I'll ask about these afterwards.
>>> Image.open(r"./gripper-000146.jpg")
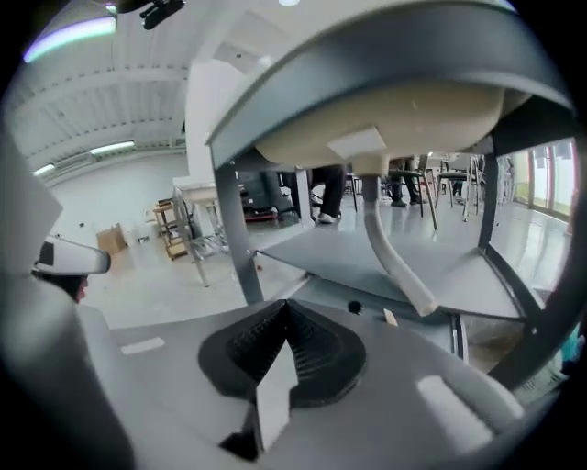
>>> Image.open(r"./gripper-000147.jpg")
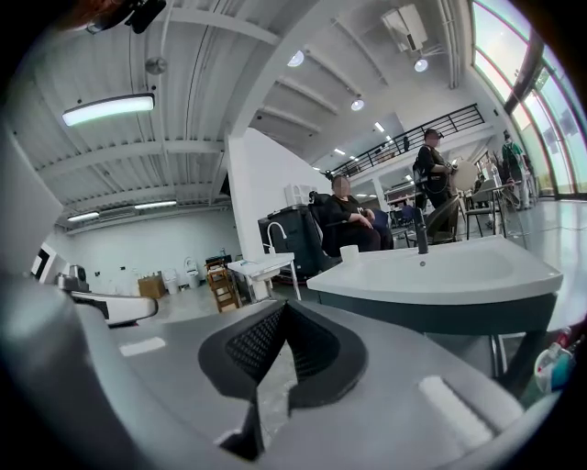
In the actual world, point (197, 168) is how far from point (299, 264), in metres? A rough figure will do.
3.07
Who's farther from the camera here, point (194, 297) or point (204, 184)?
point (204, 184)
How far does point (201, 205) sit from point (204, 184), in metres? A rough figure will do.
1.29
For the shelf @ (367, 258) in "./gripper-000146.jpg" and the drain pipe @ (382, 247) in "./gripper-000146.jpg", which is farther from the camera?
shelf
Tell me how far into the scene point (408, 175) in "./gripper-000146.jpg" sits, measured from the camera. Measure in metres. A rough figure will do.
0.71
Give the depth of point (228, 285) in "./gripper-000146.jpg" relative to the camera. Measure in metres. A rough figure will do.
0.94
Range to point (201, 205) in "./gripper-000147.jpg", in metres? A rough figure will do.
4.39
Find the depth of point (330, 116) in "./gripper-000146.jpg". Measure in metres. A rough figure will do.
0.14
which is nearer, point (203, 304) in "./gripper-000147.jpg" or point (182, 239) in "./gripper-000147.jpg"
point (203, 304) in "./gripper-000147.jpg"
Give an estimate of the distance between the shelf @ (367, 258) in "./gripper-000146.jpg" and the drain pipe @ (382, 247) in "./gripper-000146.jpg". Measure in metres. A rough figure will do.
0.08
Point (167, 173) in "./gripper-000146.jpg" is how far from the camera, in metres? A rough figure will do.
3.36
